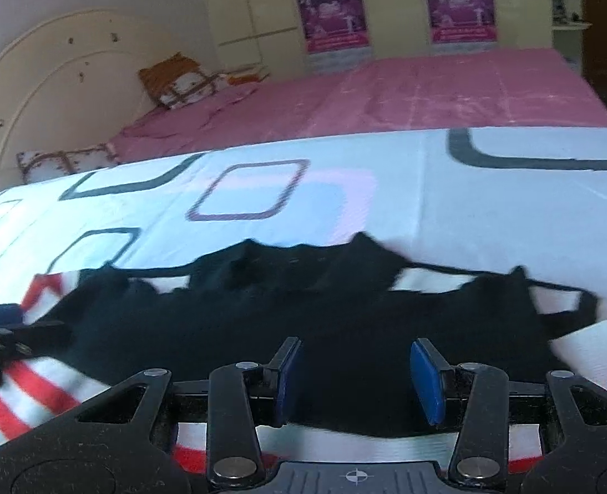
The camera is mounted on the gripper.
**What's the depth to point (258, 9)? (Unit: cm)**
Around 217.3cm.

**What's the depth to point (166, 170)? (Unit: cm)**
Around 50.3cm.

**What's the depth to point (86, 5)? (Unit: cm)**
Around 138.9cm.

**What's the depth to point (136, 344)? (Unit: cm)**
Around 24.3cm.

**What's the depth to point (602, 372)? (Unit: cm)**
Around 15.0cm.

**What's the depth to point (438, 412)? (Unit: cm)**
Around 9.1cm.

